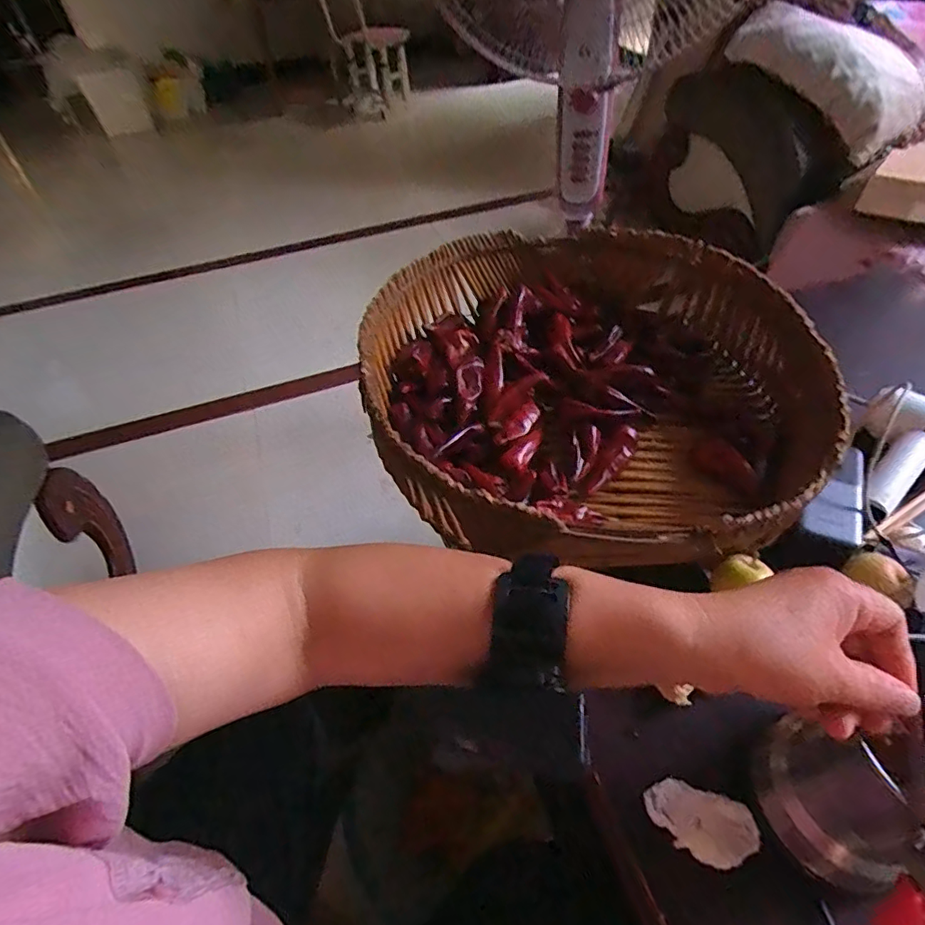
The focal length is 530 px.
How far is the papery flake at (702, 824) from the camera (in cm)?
37.9
